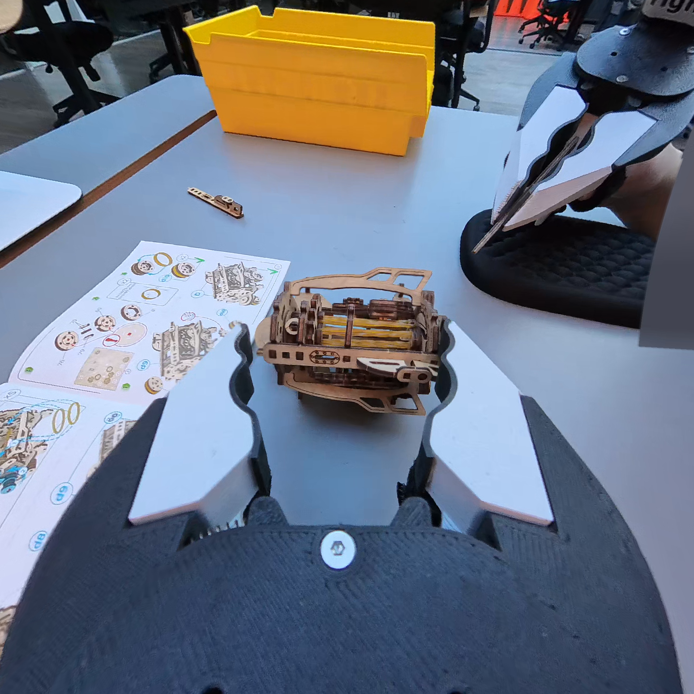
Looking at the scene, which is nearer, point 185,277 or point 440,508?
point 440,508

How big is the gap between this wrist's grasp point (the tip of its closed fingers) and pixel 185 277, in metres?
0.172

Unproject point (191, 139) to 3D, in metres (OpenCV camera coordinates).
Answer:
(-0.217, -0.289, 0.405)

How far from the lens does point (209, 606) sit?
1.73 inches

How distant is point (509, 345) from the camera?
0.221 metres

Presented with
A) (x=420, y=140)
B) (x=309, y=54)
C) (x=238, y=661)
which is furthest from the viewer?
(x=420, y=140)

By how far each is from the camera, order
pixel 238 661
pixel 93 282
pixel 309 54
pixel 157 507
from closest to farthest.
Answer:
1. pixel 238 661
2. pixel 157 507
3. pixel 93 282
4. pixel 309 54

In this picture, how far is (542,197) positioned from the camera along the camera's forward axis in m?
0.177

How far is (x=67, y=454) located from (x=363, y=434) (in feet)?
0.532

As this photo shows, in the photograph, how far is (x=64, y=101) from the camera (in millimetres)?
2150

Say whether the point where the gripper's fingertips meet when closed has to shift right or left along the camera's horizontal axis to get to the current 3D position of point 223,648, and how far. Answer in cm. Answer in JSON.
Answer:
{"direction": "left", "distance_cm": 1.6}

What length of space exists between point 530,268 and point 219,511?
0.906ft

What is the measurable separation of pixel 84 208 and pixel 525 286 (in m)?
0.431

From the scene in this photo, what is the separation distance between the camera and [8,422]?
0.165 m

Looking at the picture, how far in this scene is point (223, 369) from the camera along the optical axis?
99 millimetres

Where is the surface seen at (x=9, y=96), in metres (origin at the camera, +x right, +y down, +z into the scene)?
(-2.872, -2.131, 2.476)

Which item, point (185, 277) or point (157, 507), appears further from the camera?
point (185, 277)

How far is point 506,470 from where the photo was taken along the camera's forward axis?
6.7cm

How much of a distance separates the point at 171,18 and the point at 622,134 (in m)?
3.310

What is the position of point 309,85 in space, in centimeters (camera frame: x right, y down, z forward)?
(-4.5, -31.6, 35.3)

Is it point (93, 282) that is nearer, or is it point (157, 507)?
point (157, 507)

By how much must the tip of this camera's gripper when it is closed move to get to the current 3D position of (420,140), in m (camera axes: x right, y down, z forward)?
(0.110, -0.295, 0.283)

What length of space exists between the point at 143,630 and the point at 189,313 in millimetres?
211

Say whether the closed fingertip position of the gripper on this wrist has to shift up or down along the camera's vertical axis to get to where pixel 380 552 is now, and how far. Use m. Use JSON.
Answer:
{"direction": "down", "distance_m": 0.049}

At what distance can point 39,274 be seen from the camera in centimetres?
24.2

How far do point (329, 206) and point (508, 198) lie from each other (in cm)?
19.4

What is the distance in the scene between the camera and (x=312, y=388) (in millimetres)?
147
